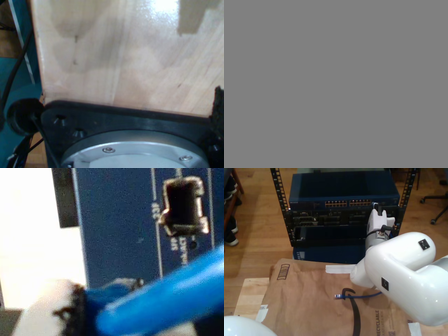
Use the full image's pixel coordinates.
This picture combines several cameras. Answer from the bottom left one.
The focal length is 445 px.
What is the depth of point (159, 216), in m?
0.13
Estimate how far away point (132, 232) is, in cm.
13.3
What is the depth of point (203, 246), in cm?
13.4
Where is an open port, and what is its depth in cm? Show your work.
Location: (181, 207)
Edge pixels: (177, 178), (185, 237)
Apparent span = sqrt((185 - 177)**2 + (237 - 178)**2) = 60 px
Real span ~ 1.7 cm
Depth = focal length * real span / apparent span = 445 * 1.7 / 60 = 12.6 cm
